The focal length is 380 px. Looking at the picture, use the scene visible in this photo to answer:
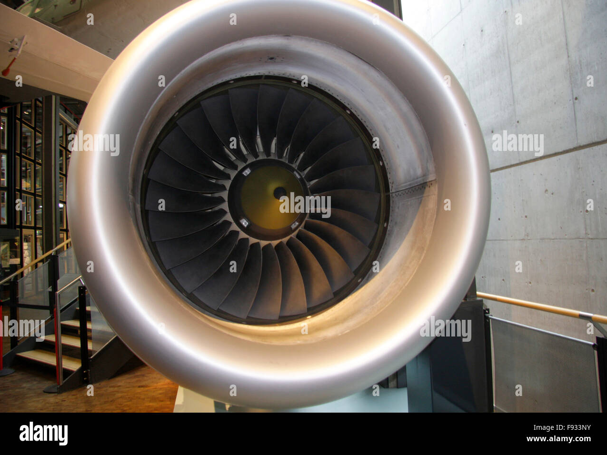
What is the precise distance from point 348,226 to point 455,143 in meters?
0.64

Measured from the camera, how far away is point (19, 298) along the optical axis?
15.7 ft

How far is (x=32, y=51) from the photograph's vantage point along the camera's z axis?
1.74 metres

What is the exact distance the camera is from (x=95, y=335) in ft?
13.2

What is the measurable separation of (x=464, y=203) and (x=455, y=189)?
6 centimetres

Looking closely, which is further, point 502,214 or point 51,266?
point 51,266

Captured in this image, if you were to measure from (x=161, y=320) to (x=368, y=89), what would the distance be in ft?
3.40

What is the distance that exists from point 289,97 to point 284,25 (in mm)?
598

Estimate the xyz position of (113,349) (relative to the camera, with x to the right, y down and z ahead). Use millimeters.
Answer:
(-2025, 1294, 4068)

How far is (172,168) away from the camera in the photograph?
1.54 m

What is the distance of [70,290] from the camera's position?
4963 mm

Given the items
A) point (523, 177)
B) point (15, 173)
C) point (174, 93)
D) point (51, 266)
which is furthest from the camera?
point (15, 173)

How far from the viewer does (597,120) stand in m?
2.11

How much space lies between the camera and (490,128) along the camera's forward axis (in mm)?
2945

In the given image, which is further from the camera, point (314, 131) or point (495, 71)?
point (495, 71)

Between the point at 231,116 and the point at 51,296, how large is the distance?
4.45 meters

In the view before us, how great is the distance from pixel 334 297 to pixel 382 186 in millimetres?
499

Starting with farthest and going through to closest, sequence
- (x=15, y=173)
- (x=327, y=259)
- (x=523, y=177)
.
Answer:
(x=15, y=173) → (x=523, y=177) → (x=327, y=259)

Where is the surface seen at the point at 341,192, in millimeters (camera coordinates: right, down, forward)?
(169, -159, 1715)

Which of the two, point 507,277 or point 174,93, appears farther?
point 507,277

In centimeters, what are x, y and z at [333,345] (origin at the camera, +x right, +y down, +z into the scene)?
(8, 31, 100)

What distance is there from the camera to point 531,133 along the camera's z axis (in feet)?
8.35

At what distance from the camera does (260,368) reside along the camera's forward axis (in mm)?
913
